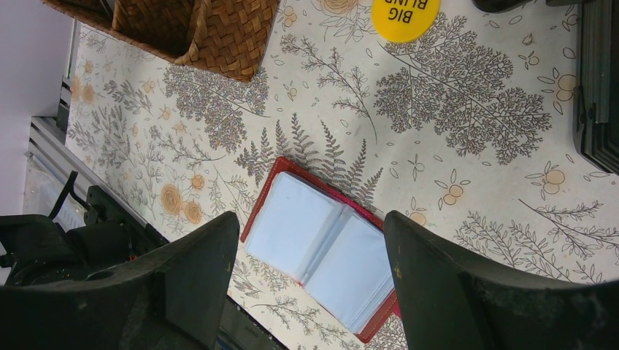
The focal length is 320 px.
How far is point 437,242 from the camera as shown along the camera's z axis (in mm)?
101

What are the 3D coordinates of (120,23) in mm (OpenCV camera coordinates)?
(-174, -141, 284)

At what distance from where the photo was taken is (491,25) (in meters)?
0.211

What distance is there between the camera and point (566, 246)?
0.207m

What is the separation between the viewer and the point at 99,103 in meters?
0.444

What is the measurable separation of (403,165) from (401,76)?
2.75 inches

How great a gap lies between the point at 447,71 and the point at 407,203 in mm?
103

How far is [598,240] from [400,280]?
16.6 centimetres

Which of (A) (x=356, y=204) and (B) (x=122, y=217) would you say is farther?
(B) (x=122, y=217)

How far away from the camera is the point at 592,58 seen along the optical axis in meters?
0.159

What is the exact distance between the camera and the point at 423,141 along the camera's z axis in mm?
242

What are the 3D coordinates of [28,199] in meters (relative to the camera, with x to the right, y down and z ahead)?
(-0.538, 0.039, 0.591)

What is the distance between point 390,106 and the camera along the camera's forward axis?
25.1 cm

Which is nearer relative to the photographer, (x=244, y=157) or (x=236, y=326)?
(x=244, y=157)

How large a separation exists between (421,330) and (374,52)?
0.700ft

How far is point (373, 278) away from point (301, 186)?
3.90 inches

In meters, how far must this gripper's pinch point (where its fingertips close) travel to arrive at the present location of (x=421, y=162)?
0.132

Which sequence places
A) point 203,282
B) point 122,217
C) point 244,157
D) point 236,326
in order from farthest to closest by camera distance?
1. point 122,217
2. point 236,326
3. point 244,157
4. point 203,282

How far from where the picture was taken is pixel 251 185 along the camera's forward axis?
0.329 metres

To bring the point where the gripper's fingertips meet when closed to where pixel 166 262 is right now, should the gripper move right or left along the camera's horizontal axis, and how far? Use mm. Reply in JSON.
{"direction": "left", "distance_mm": 38}

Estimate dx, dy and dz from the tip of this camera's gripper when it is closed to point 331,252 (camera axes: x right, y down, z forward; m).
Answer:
(0.018, 0.047, 0.129)

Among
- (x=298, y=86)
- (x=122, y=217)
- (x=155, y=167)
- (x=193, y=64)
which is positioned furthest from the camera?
(x=122, y=217)

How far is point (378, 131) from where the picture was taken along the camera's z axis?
0.258 metres

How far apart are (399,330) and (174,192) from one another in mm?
295

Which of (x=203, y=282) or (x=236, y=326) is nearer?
(x=203, y=282)

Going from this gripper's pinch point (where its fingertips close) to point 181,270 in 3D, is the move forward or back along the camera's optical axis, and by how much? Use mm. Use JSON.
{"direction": "back", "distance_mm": 63}

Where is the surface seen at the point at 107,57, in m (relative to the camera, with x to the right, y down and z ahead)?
(-0.276, -0.164, 0.421)
